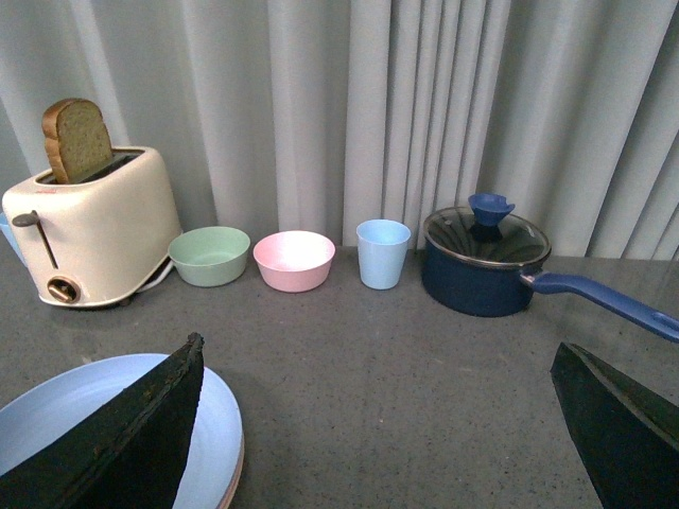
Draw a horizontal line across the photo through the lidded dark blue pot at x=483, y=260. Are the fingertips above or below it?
Below.
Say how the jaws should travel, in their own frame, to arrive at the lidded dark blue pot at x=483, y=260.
Right 16.4 centimeters, down 18.6 centimeters, forward 36.6 centimeters.
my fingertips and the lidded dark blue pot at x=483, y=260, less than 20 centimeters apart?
No.
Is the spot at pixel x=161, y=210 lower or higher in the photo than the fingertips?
Higher.
